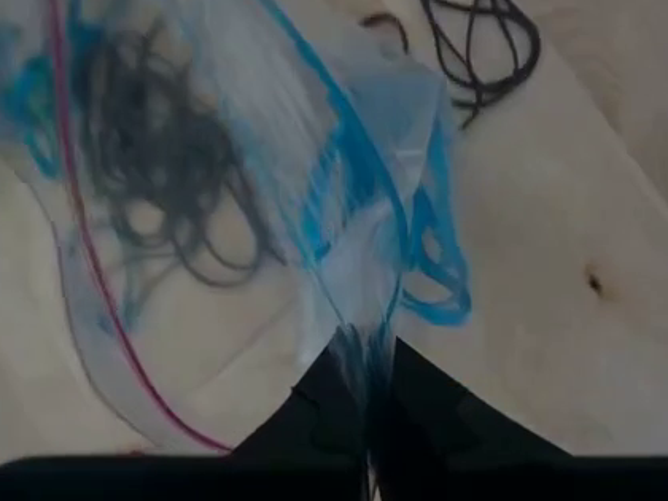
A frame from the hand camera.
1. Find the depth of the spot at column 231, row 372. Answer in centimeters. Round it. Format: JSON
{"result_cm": 26}
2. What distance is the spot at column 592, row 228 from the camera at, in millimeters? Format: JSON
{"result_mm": 208}
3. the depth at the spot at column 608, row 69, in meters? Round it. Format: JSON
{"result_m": 0.20}
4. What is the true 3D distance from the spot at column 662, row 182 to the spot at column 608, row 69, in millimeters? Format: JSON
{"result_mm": 49}
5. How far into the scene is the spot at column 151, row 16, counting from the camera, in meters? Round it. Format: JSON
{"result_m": 0.26}
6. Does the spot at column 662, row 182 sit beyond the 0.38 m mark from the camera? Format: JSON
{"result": false}
